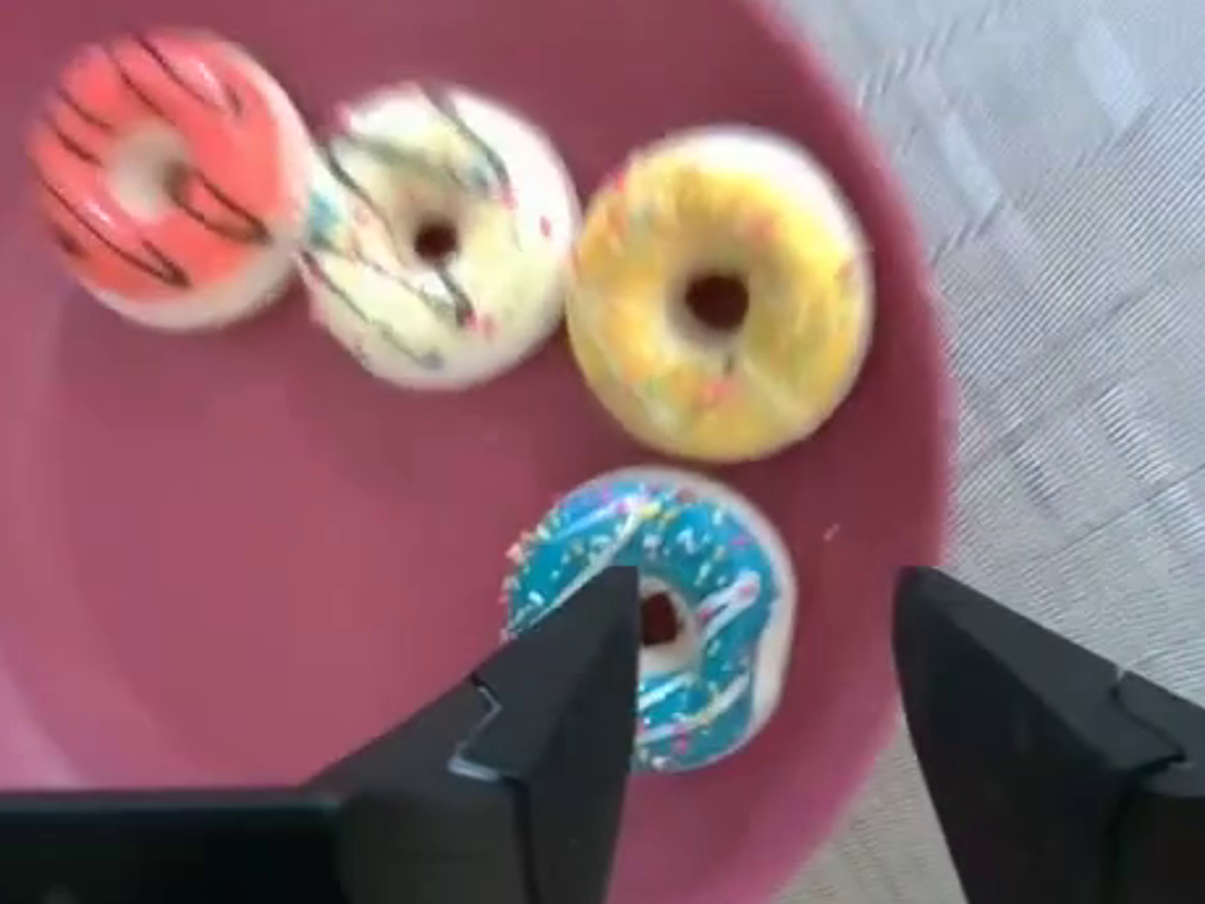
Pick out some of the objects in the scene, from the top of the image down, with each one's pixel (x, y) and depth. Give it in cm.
red donut: [171, 169], 14.4 cm
yellow donut: [747, 205], 12.3 cm
white donut: [444, 224], 14.0 cm
blue donut: [724, 569], 13.1 cm

